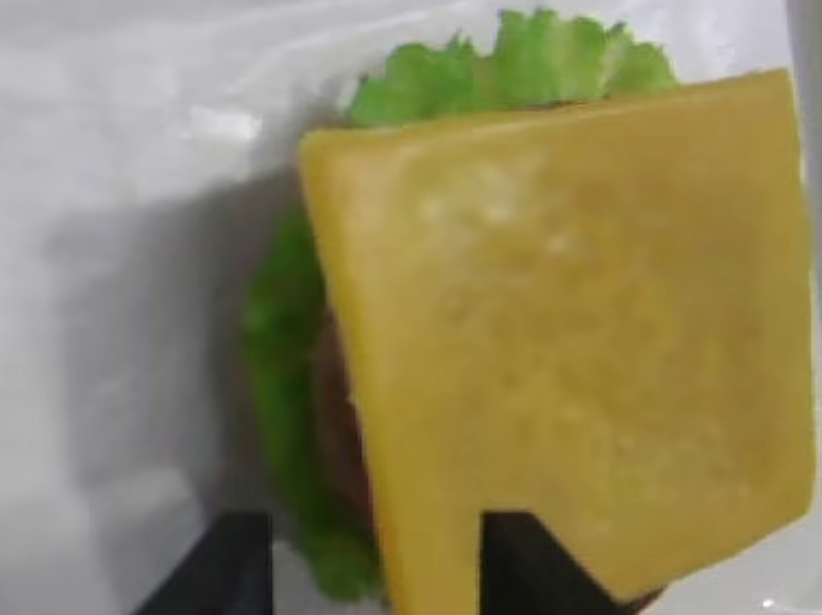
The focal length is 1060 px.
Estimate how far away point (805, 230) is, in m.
0.188
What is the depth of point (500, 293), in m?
0.160
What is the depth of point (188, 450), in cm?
18.8
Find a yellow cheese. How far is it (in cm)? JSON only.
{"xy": [570, 288], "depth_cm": 16.6}
